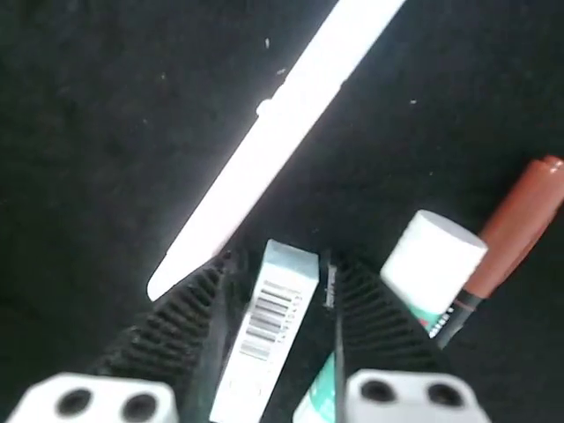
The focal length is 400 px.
i need the depth for the white pen seen at x=282, y=133
Options: 8.7 inches | 4.2 inches | 17.6 inches | 2.1 inches
Answer:
4.2 inches
I'd like the distance from the camera to the white-capped glue stick seen at x=431, y=257.
Options: 8.6 inches | 4.0 inches | 1.8 inches | 18.9 inches
Answer:
4.0 inches
What is the depth value of the brown marker seen at x=515, y=216?
Options: 4.1 inches | 2.0 inches | 0.9 inches
Answer:
4.1 inches
I want to know how far the surface at x=165, y=38 is from the brown marker seen at x=515, y=216.
Options: 6.9 inches | 4.0 inches
Answer:
4.0 inches
What's the camera's distance to the surface at x=70, y=348?
Options: 3.5 inches | 5.3 inches | 2.3 inches | 8.0 inches
Answer:
5.3 inches
Distance, the surface at x=70, y=348 to the white-capped glue stick seen at x=431, y=257?
Options: 2.5 inches | 4.7 inches
Answer:
4.7 inches
How far is the surface at x=83, y=106 from where the picture was taken?
Options: 2.2 inches | 4.2 inches | 7.8 inches | 14.8 inches
Answer:
4.2 inches
